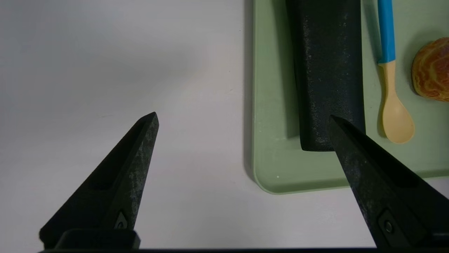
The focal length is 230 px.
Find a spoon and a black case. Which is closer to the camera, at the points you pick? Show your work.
Spoon: pixel (398, 123), depth ≈ 28.3 cm
Black case: pixel (323, 19), depth ≈ 21.3 cm
Comparison: 21.3 < 28.3
Answer: black case
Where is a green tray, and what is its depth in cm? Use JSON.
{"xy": [292, 169], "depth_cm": 27.0}
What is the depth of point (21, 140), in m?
0.214
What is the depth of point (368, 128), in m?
0.282
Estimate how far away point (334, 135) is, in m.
0.116
